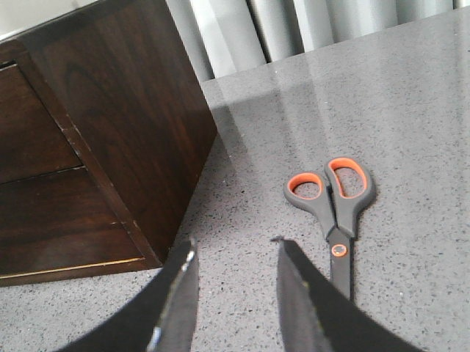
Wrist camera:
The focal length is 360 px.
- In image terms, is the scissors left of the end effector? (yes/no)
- No
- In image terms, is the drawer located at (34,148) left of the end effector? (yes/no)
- Yes
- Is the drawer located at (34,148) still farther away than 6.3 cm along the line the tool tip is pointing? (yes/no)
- Yes
